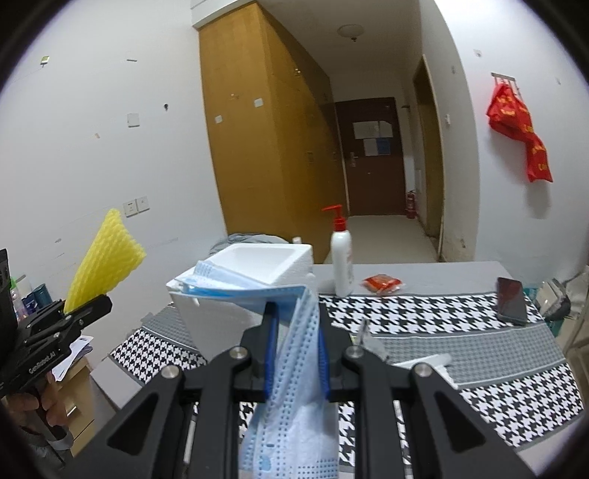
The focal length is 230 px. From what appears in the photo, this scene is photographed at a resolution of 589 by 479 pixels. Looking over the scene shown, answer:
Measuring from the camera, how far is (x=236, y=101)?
4.645 ft

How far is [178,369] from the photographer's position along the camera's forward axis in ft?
0.209

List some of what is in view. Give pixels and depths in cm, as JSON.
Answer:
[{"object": "blue face mask", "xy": [295, 387], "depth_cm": 7.6}]

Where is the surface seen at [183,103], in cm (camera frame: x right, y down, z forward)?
(-81.0, -100.2, 130.7)

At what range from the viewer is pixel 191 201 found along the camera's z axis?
1.468 meters

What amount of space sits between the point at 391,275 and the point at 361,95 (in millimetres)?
3756

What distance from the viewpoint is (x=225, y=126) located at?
151.7 cm

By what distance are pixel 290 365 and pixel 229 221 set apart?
1.816 metres

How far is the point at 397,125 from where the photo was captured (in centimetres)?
314.7

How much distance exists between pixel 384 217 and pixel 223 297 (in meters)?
3.863

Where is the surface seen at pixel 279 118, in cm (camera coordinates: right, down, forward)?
(-10.9, -85.7, 145.0)

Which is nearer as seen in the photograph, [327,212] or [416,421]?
[416,421]

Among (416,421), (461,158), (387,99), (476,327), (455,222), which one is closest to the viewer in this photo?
(416,421)

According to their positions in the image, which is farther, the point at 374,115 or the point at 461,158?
the point at 374,115

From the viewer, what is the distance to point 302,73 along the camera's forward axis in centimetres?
194.8

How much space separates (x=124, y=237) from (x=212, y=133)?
1.717 meters

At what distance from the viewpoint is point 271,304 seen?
108 mm

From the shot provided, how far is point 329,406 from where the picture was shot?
0.081 m
